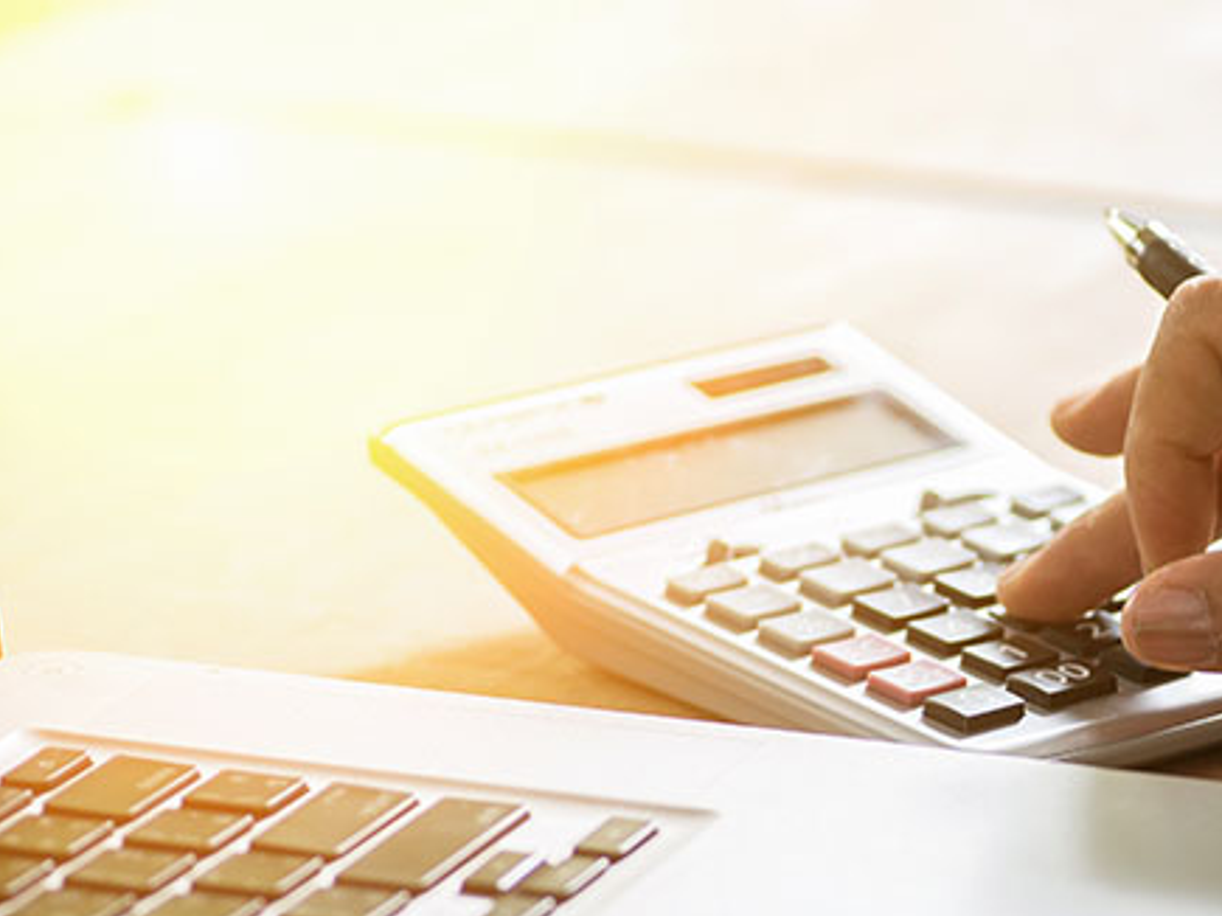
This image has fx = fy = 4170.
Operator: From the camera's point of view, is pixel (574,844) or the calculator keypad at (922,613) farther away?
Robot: The calculator keypad at (922,613)
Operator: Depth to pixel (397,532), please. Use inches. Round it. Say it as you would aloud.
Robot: Thirty-five inches
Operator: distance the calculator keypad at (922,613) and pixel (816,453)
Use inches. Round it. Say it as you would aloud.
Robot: Four inches
